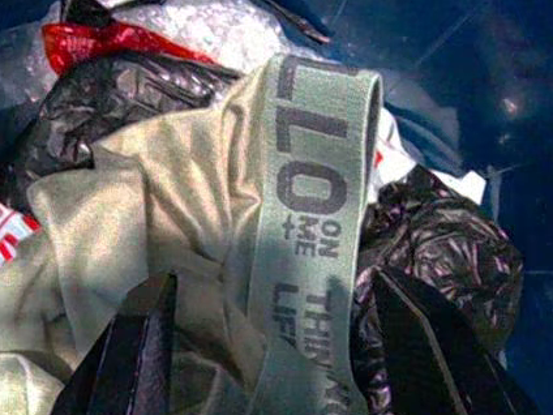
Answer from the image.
which is nearer, the spot at pixel [427, 379] or the spot at pixel [268, 120]
=> Looks like the spot at pixel [427, 379].
Please tell me the depth of the spot at pixel [338, 309] as seen from the camera.
=> Roughly 12.7 cm.
how far apart the printed waistband near [308, 236] and the spot at pixel [268, 120]
=> approx 3.3 cm
Relative to the camera, is the spot at pixel [54, 278] nearer than the printed waistband near [308, 236]?
=> Yep.
Guess how far the spot at pixel [133, 212] is from the lens.
=> 12.8 cm, roughly.
Could you check if the spot at pixel [300, 264] is closer to the camera than 8 cm?
=> Nope.
